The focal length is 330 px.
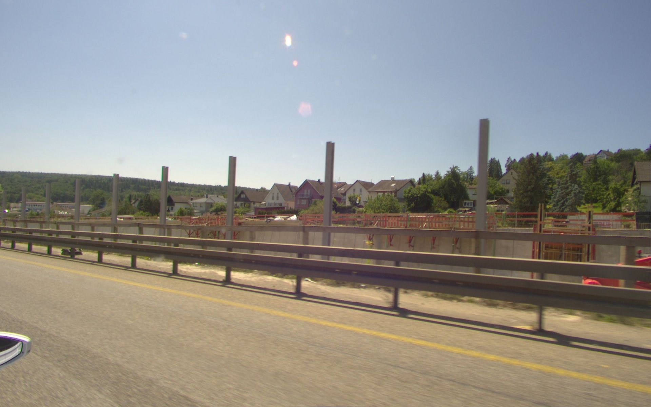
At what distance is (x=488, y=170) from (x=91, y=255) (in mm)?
13329

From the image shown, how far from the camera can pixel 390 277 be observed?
102 ft

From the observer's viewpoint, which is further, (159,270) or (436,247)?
(436,247)

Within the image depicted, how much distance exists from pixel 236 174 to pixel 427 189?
69.6m

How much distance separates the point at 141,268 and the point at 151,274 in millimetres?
1095

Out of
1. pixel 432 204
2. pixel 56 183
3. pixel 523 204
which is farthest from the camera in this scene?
pixel 432 204

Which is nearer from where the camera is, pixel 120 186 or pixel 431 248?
pixel 120 186

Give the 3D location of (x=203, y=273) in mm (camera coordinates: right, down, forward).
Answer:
(-3137, 1574, 8527)

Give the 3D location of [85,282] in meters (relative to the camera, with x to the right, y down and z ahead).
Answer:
(-5.29, 1.54, 7.34)

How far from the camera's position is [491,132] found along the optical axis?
9.17 metres

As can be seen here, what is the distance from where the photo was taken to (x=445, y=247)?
29.4 m

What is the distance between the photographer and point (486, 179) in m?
9.00

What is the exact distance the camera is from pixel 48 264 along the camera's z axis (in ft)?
32.1

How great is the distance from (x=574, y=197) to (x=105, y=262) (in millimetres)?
54966

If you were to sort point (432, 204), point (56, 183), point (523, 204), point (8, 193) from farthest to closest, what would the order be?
point (432, 204) > point (523, 204) > point (8, 193) > point (56, 183)

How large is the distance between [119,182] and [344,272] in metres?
21.5

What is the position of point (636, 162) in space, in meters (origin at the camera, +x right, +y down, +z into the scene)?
(61.85, -9.09, 66.17)

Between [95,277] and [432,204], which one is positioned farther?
[432,204]

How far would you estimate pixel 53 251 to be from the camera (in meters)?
13.1

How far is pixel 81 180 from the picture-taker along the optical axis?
2262cm

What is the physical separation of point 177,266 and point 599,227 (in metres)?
34.4

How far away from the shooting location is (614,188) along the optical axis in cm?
6624

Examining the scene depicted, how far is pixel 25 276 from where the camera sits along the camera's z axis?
7.93 metres
